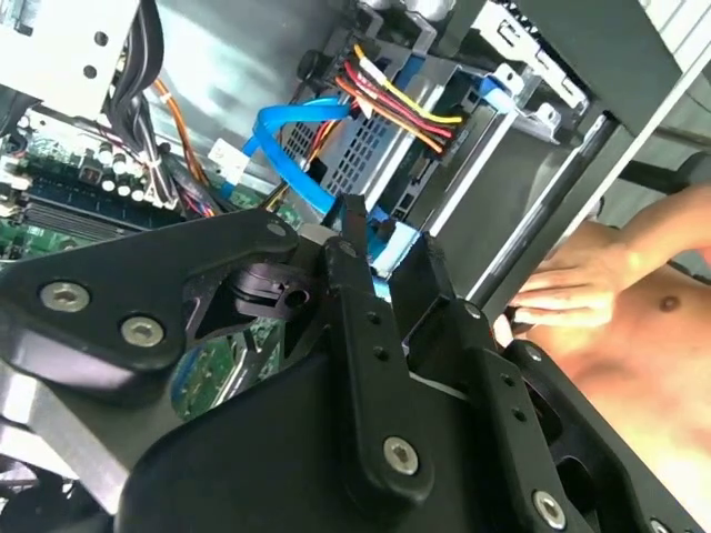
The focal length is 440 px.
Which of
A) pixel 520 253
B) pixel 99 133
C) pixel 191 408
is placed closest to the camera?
pixel 520 253

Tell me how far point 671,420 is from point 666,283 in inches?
8.25

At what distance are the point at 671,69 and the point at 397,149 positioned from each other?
13.8 centimetres

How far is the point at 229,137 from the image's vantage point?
1.027 ft

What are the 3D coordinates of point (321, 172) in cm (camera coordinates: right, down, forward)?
(-1.8, -5.4, 25.7)

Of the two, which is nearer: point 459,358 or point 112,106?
point 459,358

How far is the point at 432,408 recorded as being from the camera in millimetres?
84

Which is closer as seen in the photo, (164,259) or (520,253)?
(164,259)

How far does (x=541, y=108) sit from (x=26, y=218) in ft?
0.976

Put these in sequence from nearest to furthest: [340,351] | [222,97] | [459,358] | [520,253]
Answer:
[340,351] < [459,358] < [520,253] < [222,97]

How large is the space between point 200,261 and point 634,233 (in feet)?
2.059

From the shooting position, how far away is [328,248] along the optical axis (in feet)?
0.379

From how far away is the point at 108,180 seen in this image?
27.3 cm

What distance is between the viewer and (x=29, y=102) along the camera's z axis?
0.183 m

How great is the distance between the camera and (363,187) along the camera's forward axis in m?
0.218

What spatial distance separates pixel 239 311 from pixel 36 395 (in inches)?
1.83

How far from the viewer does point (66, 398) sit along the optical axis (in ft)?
0.203

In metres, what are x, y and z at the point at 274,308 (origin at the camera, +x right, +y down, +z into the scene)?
(-0.020, 0.011, 0.110)

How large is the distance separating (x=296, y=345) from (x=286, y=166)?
0.267 ft

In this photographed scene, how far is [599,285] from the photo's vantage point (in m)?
0.488

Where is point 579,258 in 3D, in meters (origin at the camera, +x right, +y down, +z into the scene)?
(0.257, -0.007, 0.498)

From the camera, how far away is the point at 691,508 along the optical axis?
1.960 feet

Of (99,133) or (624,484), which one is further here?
(99,133)
